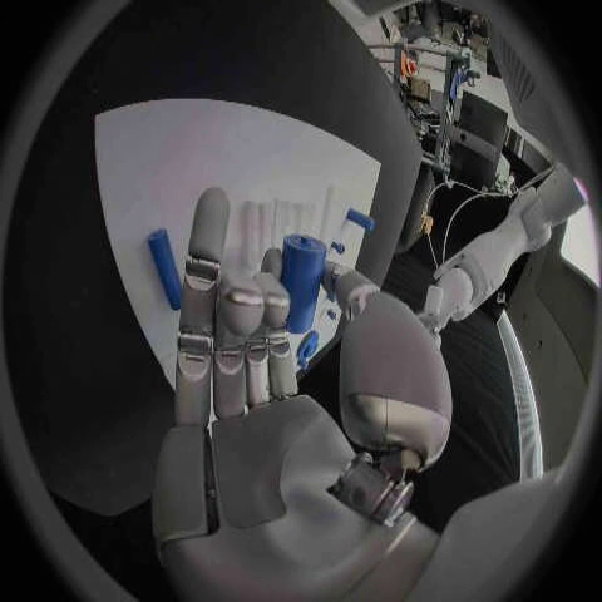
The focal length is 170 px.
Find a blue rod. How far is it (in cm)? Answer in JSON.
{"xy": [166, 267], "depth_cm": 9.4}
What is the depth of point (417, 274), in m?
2.07
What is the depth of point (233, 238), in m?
0.14
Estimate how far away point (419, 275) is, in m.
2.06
